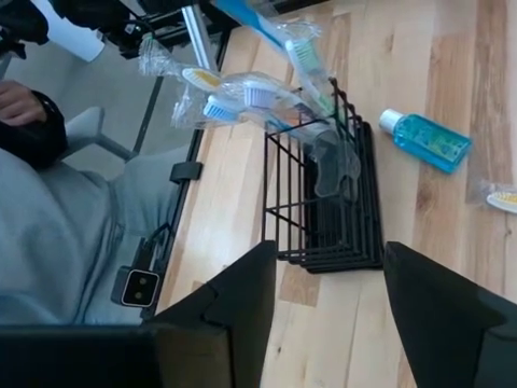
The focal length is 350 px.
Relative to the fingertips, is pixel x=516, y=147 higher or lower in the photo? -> higher
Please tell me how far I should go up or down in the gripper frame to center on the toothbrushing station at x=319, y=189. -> down 4.3 cm
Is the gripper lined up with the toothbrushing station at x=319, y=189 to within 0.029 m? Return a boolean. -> false
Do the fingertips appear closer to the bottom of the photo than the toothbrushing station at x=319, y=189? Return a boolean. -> true
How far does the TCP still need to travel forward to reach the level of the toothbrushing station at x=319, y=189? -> 18.3 cm
